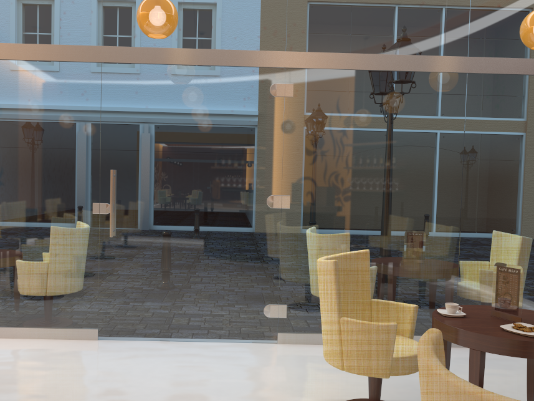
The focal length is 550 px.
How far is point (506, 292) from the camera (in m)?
3.309
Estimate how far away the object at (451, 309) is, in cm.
341.5
